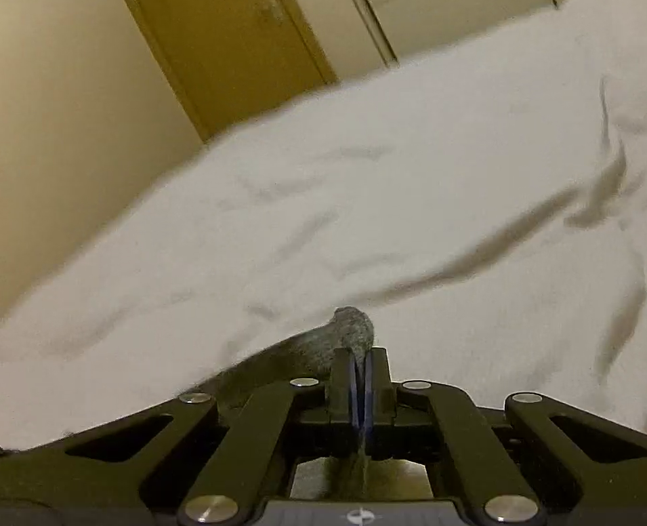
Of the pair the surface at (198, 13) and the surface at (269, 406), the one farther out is the surface at (198, 13).
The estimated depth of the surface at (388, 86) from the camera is 0.996 m.
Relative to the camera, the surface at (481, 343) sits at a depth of 0.260 m.
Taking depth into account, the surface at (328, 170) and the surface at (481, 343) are 0.488 m apart.
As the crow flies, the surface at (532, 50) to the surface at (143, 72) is 2.712 m.
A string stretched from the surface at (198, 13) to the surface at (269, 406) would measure 3.113 m.
